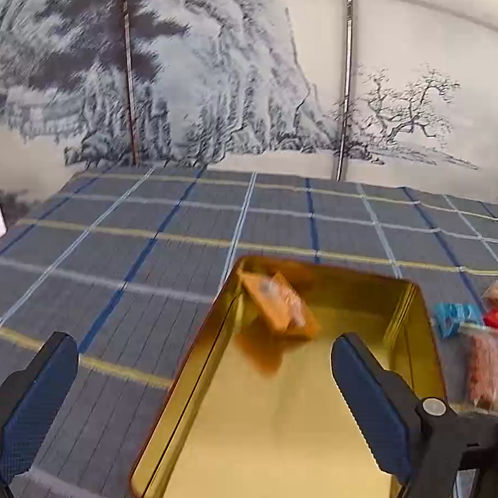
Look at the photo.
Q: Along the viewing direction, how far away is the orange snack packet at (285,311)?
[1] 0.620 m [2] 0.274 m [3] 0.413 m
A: [2] 0.274 m
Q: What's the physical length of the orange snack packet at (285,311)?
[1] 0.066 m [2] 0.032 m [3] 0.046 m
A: [1] 0.066 m
